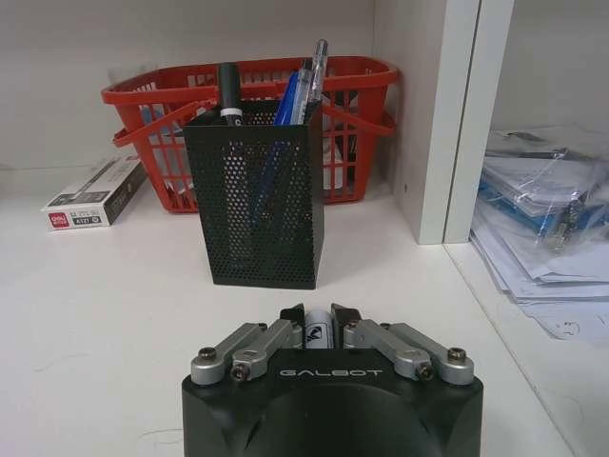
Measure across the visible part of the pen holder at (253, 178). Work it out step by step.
Physical span ≈ 12.8 cm
Opposite edges: (252, 102), (256, 286)
Apparent span = √((256 - 252)² + (286 - 102)²) = 184 px
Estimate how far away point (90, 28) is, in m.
0.421
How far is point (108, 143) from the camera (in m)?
0.488
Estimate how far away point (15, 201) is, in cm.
41.0
